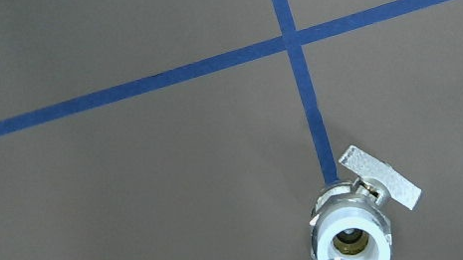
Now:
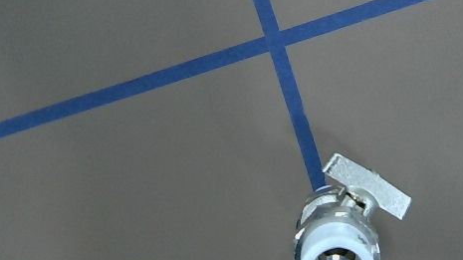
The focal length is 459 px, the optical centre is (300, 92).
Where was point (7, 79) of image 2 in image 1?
[37, 72]
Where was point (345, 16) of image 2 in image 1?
[358, 18]
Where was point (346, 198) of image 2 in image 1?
[359, 188]
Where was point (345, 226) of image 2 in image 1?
[359, 210]
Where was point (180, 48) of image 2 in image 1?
[202, 45]
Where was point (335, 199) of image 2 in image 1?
[348, 190]
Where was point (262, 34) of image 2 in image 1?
[279, 33]
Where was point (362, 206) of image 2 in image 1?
[376, 195]
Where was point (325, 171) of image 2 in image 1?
[339, 163]
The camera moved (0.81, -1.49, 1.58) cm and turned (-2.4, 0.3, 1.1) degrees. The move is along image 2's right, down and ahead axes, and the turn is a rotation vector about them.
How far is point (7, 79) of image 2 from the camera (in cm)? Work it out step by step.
Match in image 1: (37, 72)
Lens distortion: small
With the camera's turn undone = (37, 72) rotated by (2.4, -0.3, -1.1) degrees = (33, 58)
Parallax in x = 33 - 7 = 26 px
Pixels from centre = 33 - 300 = -267 px
Depth = (focal length · move right - pixels from centre · move ahead) / parallax = (459 · 0.81 - (-267) · 1.58) / 26 = (371.79 - (-421.86)) / 26 = 793.65 / 26 = 30.5 cm
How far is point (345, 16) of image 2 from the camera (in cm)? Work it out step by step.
Match in image 1: (358, 18)
Lens distortion: small
With the camera's turn undone = (358, 18) rotated by (2.4, -0.3, -1.1) degrees = (354, -3)
Parallax in y = -3 - 16 = -19 px
Pixels from centre = -3 - 92 = -95 px
Depth = (focal length · move down - pixels from centre · move ahead) / parallax = (459 · (-1.49) - (-95) · 1.58) / (-19) = (-683.91 - (-150.1)) / (-19) = -533.81 / (-19) = 28.1 cm
